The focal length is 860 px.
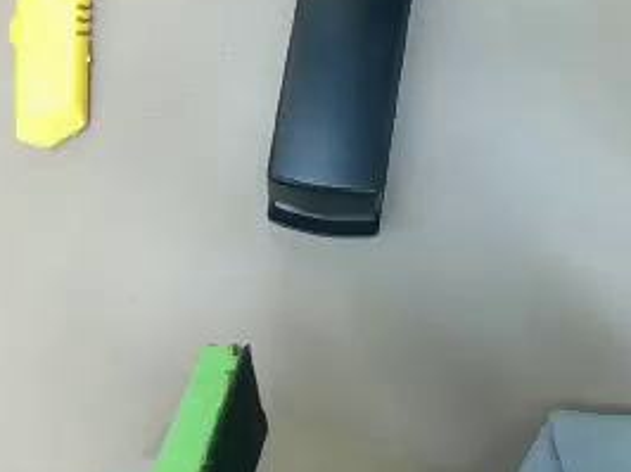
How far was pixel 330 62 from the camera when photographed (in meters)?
0.207

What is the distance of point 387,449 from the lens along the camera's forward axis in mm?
250

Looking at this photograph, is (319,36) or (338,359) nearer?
(319,36)

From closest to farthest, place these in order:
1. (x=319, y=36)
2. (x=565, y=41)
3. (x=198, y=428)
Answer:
(x=198, y=428), (x=319, y=36), (x=565, y=41)

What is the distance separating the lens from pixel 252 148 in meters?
0.251

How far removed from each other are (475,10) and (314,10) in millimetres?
63

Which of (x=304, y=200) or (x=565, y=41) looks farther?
(x=565, y=41)

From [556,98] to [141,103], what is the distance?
12.5 cm

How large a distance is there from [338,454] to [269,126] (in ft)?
0.324

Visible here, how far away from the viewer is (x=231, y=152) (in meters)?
0.251

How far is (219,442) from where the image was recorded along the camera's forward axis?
0.425 feet

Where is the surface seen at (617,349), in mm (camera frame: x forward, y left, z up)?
(247, -91, -36)

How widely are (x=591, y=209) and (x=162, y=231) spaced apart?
12.8 centimetres

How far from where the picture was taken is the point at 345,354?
9.85 inches

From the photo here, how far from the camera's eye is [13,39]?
250 millimetres

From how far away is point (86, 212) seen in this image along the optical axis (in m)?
0.253

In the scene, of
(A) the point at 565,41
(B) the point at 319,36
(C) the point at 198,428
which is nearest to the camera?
(C) the point at 198,428

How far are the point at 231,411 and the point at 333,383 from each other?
11.4 cm

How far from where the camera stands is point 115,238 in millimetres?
253

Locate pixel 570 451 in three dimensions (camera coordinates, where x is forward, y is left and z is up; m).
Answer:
(0.230, -0.070, -0.062)

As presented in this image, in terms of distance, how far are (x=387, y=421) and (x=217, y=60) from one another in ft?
0.388

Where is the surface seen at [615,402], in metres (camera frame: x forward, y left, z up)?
(0.247, -0.090, -0.052)

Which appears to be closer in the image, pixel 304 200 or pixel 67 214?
pixel 304 200
